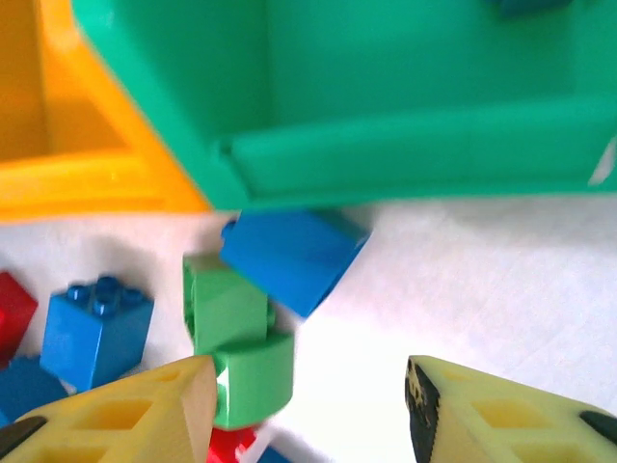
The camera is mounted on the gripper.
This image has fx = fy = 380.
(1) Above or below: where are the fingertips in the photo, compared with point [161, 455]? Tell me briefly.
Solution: In the photo, the fingertips are above point [161, 455].
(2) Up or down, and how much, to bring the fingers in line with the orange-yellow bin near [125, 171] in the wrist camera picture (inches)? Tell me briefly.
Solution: 1.4 inches up in the tool frame.
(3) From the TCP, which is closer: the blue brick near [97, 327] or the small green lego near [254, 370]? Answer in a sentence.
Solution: Pretty sure it's the small green lego.
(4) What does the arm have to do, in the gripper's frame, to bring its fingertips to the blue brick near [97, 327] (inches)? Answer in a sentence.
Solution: Using the gripper's own axes, the move from the fingertips to the blue brick near [97, 327] is 3.5 inches left, 1.3 inches down and 2.3 inches forward.
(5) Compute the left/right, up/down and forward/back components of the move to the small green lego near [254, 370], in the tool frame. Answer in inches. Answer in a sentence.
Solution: Shift 0.8 inches left, 1.6 inches down and 1.6 inches forward.
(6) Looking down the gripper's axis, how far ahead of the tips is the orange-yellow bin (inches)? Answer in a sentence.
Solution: That'd be 2.0 inches.
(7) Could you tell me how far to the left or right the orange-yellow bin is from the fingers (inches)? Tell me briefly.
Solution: Approximately 2.3 inches left.
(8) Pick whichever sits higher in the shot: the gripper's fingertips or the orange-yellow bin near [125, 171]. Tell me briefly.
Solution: The orange-yellow bin near [125, 171] is higher in the shot.
